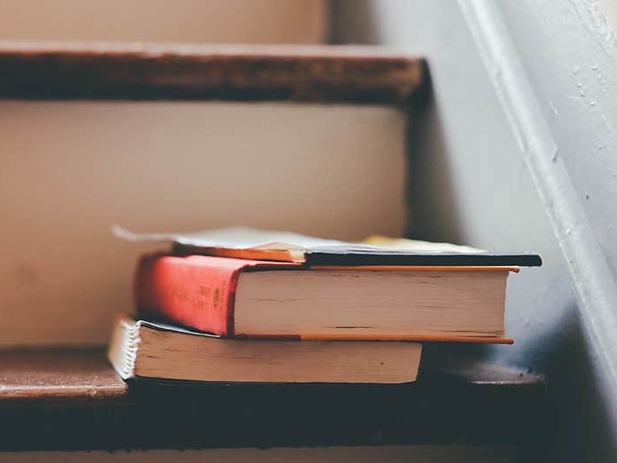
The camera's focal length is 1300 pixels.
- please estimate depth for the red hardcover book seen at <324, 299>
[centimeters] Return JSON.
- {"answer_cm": 66.1}
